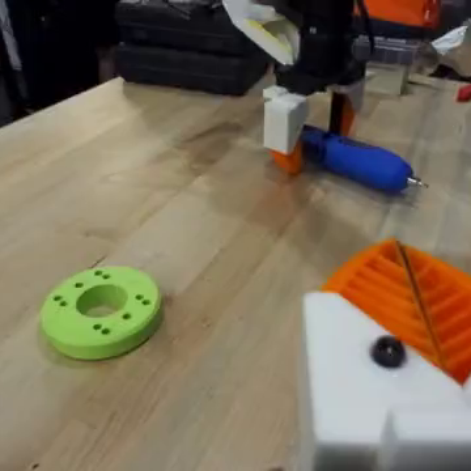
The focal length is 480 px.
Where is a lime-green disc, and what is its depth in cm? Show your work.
Pixel: (100, 309)
Opposite edges: (41, 313), (160, 313)
Size in the image = 160 - 41 = 119 px
Real size: about 8.8 cm
Depth = focal length * real size / size in the image = 480 * 8.8 / 119 = 35.5 cm
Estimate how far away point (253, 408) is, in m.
0.322
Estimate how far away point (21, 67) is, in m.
2.135
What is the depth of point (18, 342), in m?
0.360
